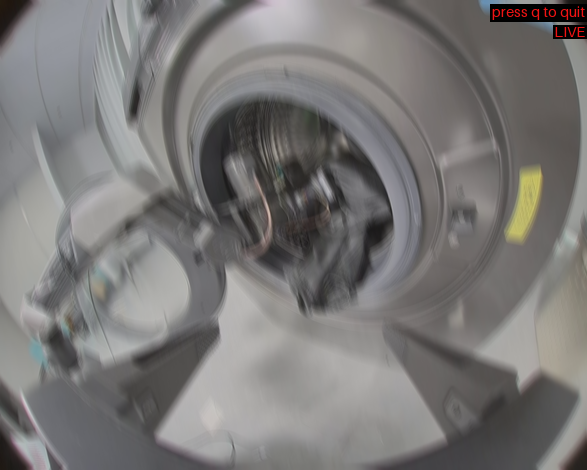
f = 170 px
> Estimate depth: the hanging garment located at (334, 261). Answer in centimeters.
approximately 26.5 cm
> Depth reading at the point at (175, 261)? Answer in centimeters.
approximately 32.1 cm
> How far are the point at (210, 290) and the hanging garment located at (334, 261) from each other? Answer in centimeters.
approximately 28.3 cm
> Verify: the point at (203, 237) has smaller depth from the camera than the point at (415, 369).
no
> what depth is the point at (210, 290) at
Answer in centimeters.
approximately 36.5 cm
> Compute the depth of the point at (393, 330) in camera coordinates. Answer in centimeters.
approximately 8.1 cm
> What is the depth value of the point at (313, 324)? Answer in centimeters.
approximately 41.5 cm
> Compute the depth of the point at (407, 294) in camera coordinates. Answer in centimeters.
approximately 18.1 cm
